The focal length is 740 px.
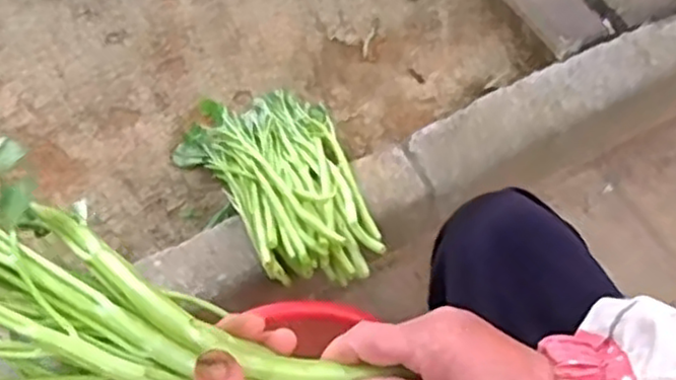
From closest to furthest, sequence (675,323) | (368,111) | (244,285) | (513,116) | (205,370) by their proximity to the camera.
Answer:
(205,370)
(675,323)
(244,285)
(513,116)
(368,111)

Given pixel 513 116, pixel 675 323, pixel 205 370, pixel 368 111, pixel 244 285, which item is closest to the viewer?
pixel 205 370

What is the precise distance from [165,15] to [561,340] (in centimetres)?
102.7

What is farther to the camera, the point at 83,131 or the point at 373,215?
the point at 83,131

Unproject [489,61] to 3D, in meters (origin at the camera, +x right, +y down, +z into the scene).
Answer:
(0.242, -0.203, 1.166)

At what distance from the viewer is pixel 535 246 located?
1.657 feet

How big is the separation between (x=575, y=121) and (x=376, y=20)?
0.396 m

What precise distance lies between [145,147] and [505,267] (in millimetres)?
713

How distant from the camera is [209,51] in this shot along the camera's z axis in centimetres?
119.4

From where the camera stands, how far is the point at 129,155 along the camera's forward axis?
108.2 centimetres

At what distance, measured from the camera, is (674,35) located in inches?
43.40

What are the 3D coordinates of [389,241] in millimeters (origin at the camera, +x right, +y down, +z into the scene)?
(68, 68, 959)

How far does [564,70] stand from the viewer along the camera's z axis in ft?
3.481

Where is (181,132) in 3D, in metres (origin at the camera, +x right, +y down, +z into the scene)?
(-0.229, -0.084, 1.104)

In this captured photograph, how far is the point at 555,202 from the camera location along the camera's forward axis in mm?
1095

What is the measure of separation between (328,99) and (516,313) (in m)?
0.723

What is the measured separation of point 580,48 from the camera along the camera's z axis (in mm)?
1105

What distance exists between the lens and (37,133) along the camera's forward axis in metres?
1.116

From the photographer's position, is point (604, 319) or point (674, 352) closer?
point (674, 352)

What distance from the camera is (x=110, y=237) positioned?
101.5 centimetres

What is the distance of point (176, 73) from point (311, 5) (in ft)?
0.828

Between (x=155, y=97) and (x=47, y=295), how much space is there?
81.4 centimetres
